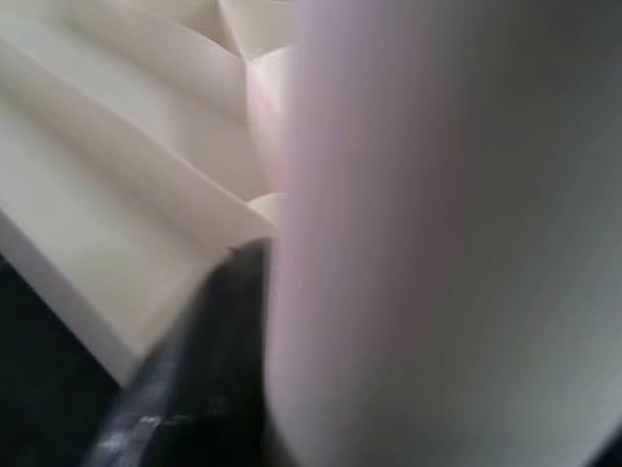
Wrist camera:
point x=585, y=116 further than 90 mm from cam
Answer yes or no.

No

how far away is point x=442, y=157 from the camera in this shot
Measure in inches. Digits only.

2.1

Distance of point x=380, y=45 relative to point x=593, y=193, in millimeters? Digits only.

28

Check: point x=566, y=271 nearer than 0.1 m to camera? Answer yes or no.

Yes

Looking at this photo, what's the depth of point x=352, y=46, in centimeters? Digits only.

5.0

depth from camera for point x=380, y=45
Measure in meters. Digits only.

0.049

